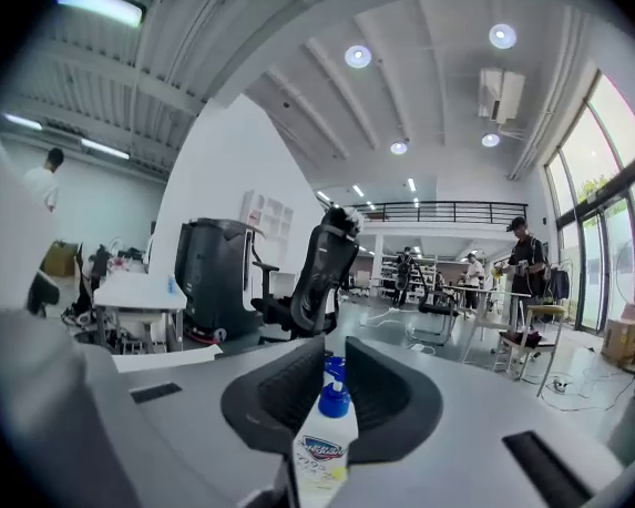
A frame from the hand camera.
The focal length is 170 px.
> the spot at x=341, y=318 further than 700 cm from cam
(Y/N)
N
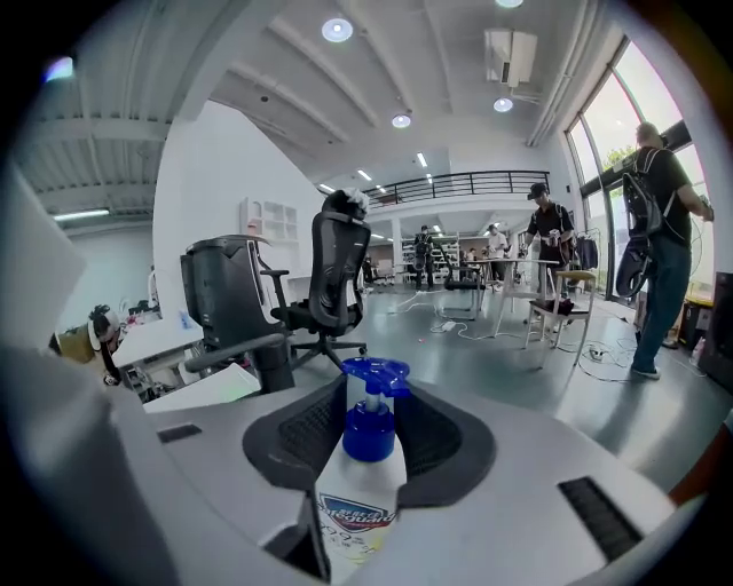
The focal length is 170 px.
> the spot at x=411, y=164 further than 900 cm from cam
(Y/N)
N
